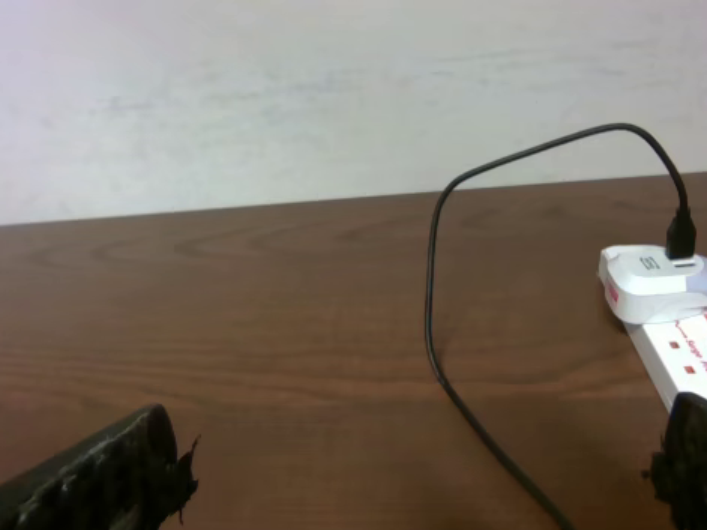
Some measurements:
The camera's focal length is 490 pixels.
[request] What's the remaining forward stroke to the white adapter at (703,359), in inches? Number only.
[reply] 7
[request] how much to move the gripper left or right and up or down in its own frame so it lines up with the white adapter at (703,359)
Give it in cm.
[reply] right: 17 and down: 10
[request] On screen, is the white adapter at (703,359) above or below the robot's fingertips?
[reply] above
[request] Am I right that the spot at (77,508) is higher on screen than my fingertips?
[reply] no
